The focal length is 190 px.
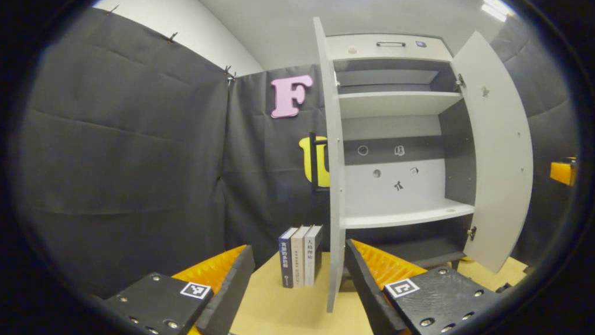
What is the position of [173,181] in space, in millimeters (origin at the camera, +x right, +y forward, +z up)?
(-416, 528, -60)

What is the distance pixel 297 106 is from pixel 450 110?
515 millimetres

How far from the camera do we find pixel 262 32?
0.989 m

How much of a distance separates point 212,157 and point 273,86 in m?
0.398

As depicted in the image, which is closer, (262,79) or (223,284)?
(223,284)

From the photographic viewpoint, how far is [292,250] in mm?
365

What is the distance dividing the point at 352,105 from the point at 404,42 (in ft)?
0.750

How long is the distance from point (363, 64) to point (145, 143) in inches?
25.76

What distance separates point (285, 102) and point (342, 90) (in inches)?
10.03

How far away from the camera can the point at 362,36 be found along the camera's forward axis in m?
0.325

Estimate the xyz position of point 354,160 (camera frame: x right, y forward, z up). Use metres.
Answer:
(0.152, 0.486, 0.019)

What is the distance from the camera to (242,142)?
2.264 feet

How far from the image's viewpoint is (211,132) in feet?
2.213

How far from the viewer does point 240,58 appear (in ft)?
3.529

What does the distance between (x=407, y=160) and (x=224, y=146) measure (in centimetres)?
64.9

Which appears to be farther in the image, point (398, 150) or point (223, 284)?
point (398, 150)

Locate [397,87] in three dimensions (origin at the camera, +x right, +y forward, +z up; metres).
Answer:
(0.288, 0.436, 0.255)

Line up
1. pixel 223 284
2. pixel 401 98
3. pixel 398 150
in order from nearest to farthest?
pixel 223 284 < pixel 401 98 < pixel 398 150

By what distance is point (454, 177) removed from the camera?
1.187 feet

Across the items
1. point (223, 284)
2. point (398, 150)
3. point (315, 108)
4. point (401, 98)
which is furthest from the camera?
point (315, 108)

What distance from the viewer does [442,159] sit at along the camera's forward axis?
413 millimetres

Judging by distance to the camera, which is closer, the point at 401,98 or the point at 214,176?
the point at 401,98

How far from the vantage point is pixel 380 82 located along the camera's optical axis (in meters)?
0.436
